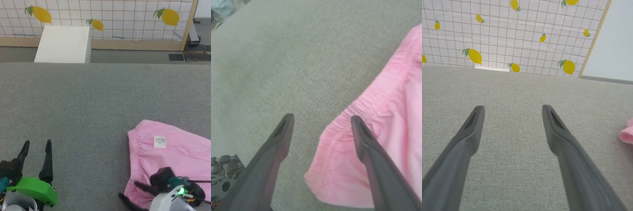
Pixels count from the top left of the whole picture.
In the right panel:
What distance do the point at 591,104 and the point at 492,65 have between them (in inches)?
25.81

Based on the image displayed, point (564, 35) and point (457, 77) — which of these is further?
point (564, 35)

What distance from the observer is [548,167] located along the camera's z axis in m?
0.199

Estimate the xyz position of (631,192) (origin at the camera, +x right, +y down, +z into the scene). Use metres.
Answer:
(0.127, 0.106, 0.198)

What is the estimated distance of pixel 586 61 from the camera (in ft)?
2.880

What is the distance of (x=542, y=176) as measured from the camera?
18.8cm

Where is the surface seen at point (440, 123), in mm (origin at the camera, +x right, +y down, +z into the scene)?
(-137, 28, 220)

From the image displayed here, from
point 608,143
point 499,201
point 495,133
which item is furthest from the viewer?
point 608,143

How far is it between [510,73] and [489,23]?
477 mm

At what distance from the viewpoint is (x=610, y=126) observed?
0.285 metres

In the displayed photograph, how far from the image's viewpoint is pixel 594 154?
0.753 ft

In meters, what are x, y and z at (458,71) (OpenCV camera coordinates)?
(-0.178, -0.088, 0.363)

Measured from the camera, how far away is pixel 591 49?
2.745 feet

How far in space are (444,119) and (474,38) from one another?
25.75 inches

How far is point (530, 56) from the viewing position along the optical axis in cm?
83.2

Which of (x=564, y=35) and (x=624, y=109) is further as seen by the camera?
(x=564, y=35)

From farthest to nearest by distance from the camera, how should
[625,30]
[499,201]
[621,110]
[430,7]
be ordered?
[625,30] → [430,7] → [621,110] → [499,201]

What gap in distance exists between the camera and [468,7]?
0.653 metres

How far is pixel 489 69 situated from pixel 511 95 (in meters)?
0.603

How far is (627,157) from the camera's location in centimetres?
23.8

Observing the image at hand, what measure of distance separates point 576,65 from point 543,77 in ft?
1.875

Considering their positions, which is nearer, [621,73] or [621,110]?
[621,110]

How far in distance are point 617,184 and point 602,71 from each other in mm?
1058
